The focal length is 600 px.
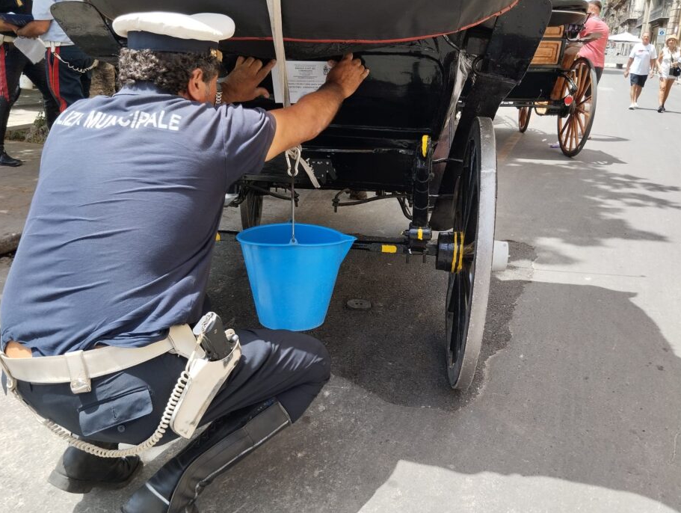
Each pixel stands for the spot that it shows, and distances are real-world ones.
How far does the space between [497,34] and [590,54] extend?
7539mm

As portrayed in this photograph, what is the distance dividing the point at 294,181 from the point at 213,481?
1.45 metres

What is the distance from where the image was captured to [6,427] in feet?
8.05

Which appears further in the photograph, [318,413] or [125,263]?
[318,413]

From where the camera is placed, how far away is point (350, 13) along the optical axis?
204 cm

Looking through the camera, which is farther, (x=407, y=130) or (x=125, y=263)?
(x=407, y=130)

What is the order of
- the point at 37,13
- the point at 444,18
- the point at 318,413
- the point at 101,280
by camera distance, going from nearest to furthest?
1. the point at 101,280
2. the point at 444,18
3. the point at 318,413
4. the point at 37,13

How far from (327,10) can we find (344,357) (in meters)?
1.69

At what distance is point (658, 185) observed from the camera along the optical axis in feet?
22.1

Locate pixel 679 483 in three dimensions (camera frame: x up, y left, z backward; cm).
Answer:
(-84, -126, -222)

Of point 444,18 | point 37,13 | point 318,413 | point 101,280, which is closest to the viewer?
point 101,280

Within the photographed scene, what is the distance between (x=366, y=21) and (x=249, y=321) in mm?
1858

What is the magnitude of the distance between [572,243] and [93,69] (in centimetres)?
417

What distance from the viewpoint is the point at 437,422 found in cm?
254

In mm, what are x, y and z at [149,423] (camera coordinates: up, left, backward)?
(-478, 545, -1716)

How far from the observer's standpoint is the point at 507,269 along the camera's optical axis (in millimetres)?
4253

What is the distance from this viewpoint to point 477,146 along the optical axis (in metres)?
2.58

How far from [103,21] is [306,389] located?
5.71 feet

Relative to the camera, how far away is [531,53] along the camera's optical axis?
8.10 ft

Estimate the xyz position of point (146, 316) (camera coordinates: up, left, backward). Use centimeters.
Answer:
(-17, 55, -169)

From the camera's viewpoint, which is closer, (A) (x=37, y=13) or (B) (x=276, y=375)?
(B) (x=276, y=375)

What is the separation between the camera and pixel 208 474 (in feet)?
6.22

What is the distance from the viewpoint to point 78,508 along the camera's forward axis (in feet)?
6.74
